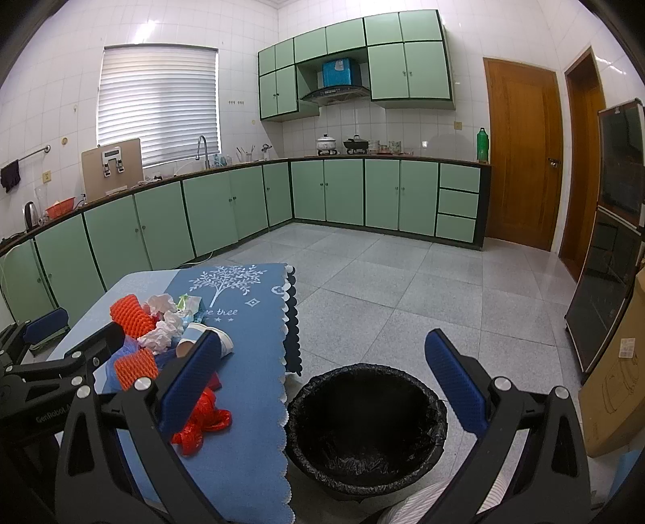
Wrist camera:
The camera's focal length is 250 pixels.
Q1. Check whether the distance from the camera to the black-lined bin seen at 364,427 exceeds 1 m.
A1. No

Q2. What's the depth to pixel 456,288? Use metres. Leave out the unit.
A2. 1.38

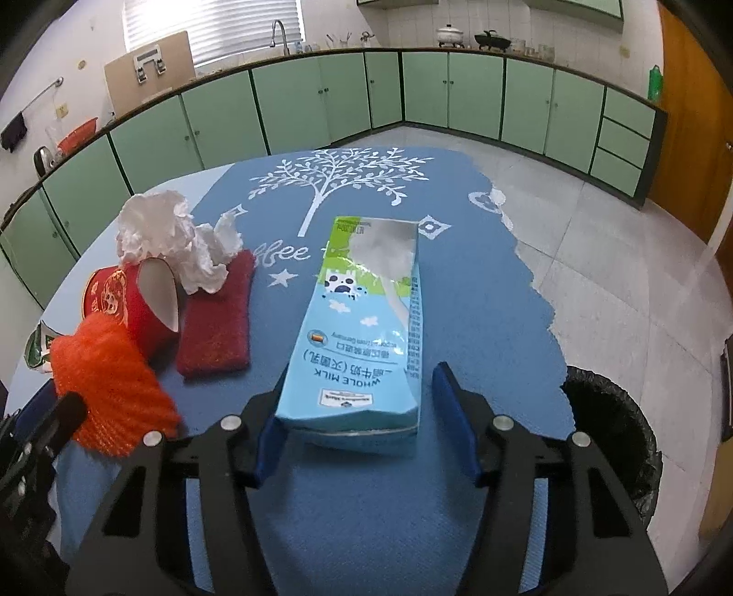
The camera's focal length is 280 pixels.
Q3. Check whether the distance from the camera to the light-blue whole-milk carton seen at 361,330 exceeds 0.2 m.
A3. No

Q4. What's the depth to pixel 344,114? Use metres. Leave out the unit.
A4. 1.71

